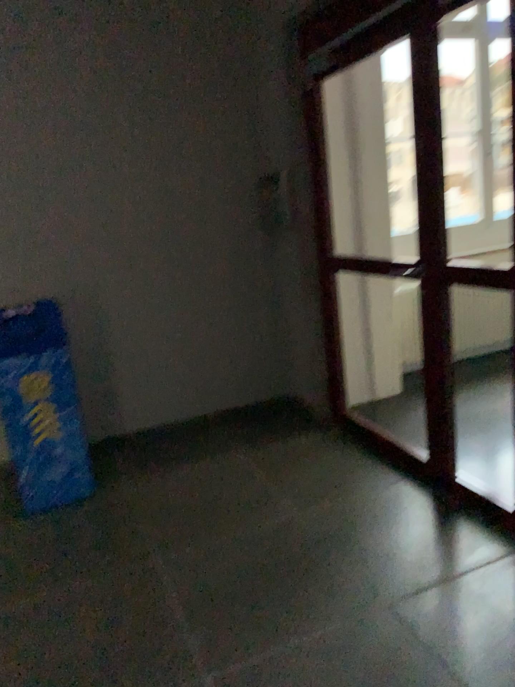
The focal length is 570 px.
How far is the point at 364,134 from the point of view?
12.0 ft

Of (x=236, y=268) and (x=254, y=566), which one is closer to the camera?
(x=254, y=566)

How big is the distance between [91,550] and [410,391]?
2.62m

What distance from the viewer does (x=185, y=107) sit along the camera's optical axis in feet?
11.8

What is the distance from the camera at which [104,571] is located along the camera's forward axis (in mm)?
2432

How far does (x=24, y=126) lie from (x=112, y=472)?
81.3 inches

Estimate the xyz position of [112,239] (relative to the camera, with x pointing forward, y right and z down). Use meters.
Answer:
(3.57, -0.90, -0.61)

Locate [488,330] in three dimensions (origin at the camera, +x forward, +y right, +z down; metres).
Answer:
(4.58, 1.85, -0.05)

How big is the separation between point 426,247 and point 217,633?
177 centimetres

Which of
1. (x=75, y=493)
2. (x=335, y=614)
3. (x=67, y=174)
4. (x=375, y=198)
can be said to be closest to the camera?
(x=335, y=614)

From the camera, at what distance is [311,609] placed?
6.76 feet

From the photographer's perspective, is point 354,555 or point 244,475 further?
point 244,475

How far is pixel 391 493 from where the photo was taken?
9.18 ft

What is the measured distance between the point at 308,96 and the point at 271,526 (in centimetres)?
230

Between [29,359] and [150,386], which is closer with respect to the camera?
[29,359]

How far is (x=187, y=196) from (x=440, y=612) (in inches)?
108

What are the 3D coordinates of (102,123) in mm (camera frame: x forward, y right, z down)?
(3436, -926, -1275)

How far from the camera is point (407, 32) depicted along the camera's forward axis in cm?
237

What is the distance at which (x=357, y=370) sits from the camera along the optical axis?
3.96 metres

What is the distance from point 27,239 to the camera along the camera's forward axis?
339 centimetres

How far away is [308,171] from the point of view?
11.2 feet

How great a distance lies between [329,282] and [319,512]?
1448 mm

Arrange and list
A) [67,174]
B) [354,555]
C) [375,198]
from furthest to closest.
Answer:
[375,198]
[67,174]
[354,555]
